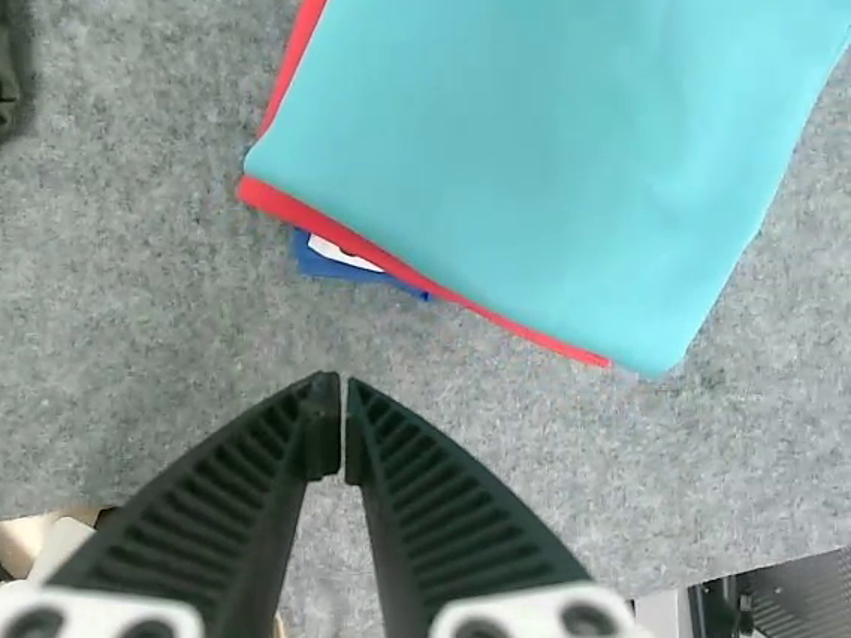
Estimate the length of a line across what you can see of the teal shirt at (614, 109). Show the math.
Real size ≈ 15.2 cm
Edge pixels: (300, 9), (786, 165)
Size in pixels = √((786 − 300)² + (165 − 9)²) = 510 px
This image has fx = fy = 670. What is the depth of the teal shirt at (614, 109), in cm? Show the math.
Distance = focal length × real size / size in pixels = 670 × 15.2 / 510 = 20.0 cm
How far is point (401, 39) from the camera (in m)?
0.19
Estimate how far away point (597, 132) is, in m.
0.20
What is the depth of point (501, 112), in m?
0.20
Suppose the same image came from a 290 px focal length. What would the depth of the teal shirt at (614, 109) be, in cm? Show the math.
Distance = focal length × real size / size in pixels = 290 × 15.2 / 510 = 8.6 cm
